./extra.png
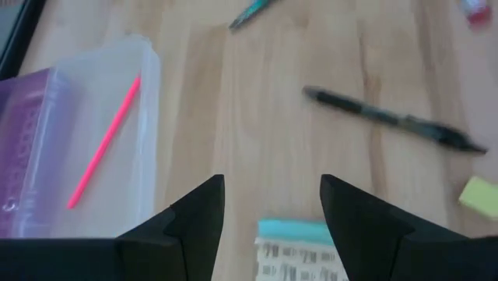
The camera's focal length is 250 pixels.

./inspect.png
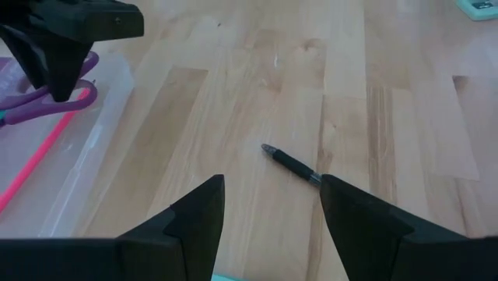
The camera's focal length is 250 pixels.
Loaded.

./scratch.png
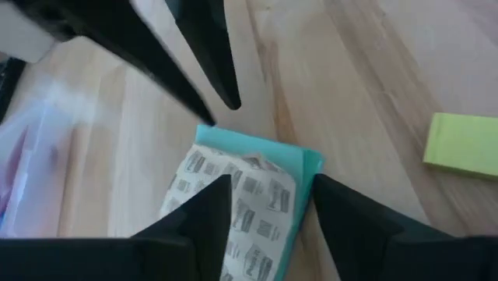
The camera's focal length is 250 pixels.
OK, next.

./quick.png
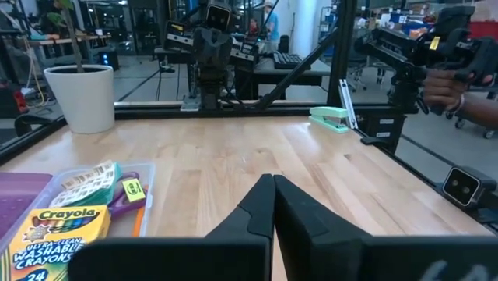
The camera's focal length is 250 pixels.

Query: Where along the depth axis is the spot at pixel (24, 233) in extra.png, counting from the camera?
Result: Somewhere near 9.3 inches.
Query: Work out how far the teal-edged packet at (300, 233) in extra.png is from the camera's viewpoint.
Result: About 7.4 inches from the camera.
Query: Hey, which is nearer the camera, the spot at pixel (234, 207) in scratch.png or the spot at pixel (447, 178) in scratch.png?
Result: Looks like the spot at pixel (447, 178) in scratch.png.
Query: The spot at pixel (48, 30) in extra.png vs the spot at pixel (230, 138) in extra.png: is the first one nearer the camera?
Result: no
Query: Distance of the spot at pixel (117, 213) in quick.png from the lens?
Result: 12.4 inches or so.
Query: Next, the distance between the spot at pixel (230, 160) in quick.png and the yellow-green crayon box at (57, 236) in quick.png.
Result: Estimated: 11.4 inches.
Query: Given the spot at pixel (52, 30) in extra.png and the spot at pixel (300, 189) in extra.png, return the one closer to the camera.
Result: I'd say the spot at pixel (300, 189) in extra.png.
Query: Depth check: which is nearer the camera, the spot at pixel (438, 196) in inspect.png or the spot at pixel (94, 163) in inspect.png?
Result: Should be the spot at pixel (438, 196) in inspect.png.
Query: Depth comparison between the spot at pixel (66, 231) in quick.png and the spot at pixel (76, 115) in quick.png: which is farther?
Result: That would be the spot at pixel (76, 115) in quick.png.
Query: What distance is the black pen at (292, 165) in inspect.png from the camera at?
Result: 8.9 inches.
